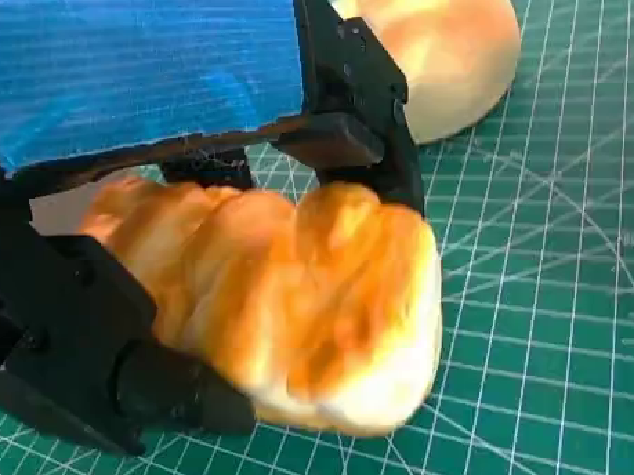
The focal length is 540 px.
Operator: Which sits closer to the camera, the surface at (582, 439) or the bun seen at (437, 36), in this frame?
Robot: The surface at (582, 439).
Operator: Which sits closer to the camera, the surface at (431, 78) or the surface at (453, 363), in this frame?
Robot: The surface at (453, 363).
Operator: Which sits closer to the camera, the surface at (446, 223) or the surface at (285, 170), in this frame?
Robot: The surface at (446, 223).
Operator: Which sits closer to the camera, the surface at (633, 133) or the surface at (575, 287), in this frame?
Robot: The surface at (575, 287).
Operator: Distance, the surface at (285, 170) to the bun seen at (437, 36)? Use meters.
Robot: 0.077 m.
